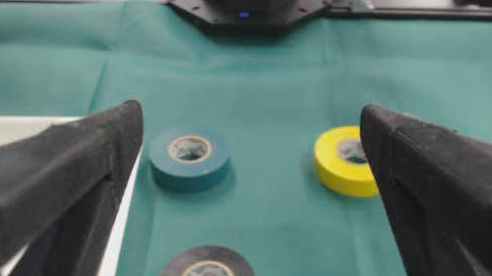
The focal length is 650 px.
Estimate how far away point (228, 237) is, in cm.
51.6
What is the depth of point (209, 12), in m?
0.77
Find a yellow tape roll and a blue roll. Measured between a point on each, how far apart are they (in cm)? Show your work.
Yellow tape roll: pixel (343, 167), depth ~ 56.0 cm
Blue roll: pixel (189, 155), depth ~ 58.4 cm
Offset in the image plane ~ 13.5 cm
Depth offset = 58.4 - 56.0 = 2.4 cm
Distance = sqrt(offset in the image plane**2 + depth offset**2) = sqrt(13.5**2 + 2.4**2) = 13.7 cm
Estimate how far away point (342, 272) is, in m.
0.49
